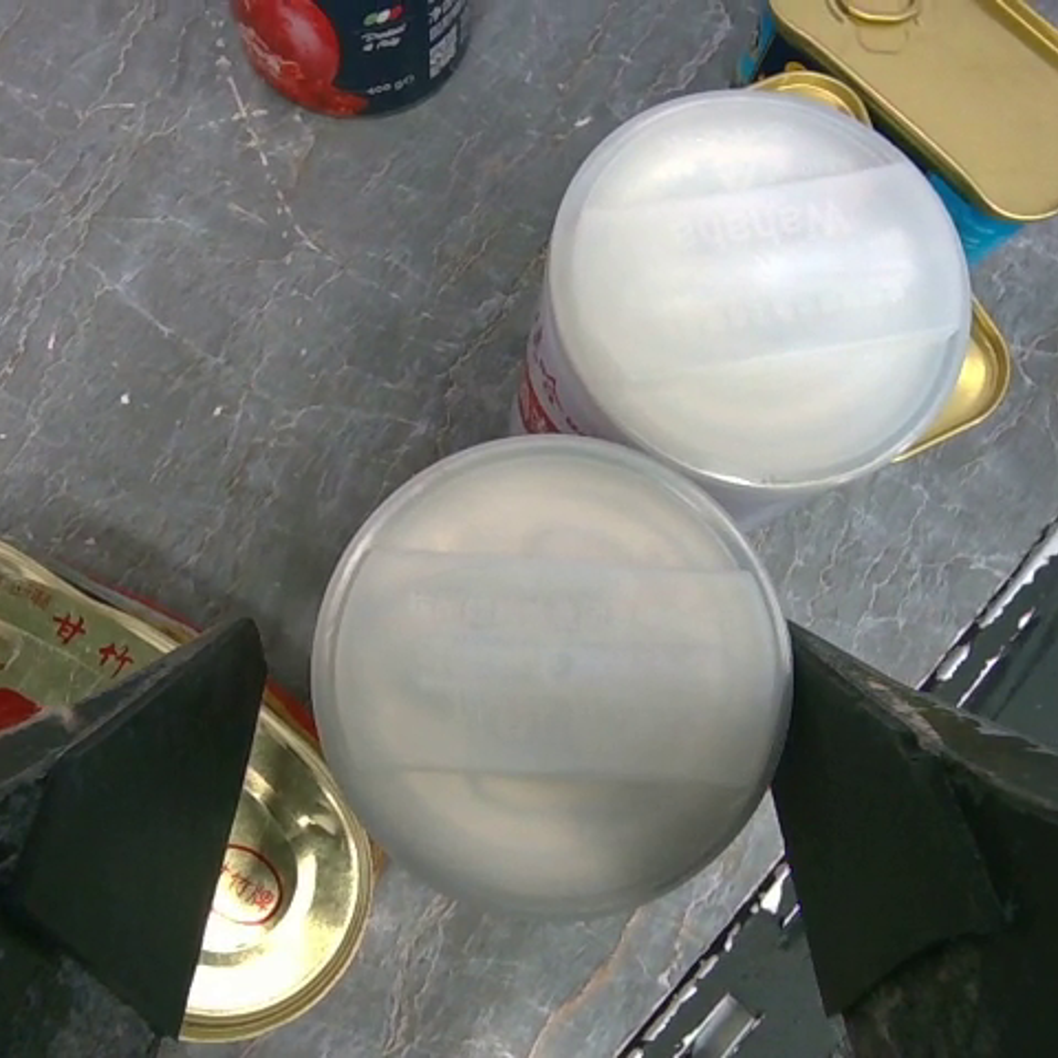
Question: Move the white-lidded can at x=754, y=318, not the camera: which way, horizontally, gets it centred in the image?
Answer: left

Question: in this photo, which way does the tin at x=990, y=98 have to slide to end up at the tall can at x=342, y=56: right or left?
Answer: left

Question: Looking at the gripper camera image, is the white-lidded can at x=754, y=318 wider than 0.044 m?
Answer: Yes

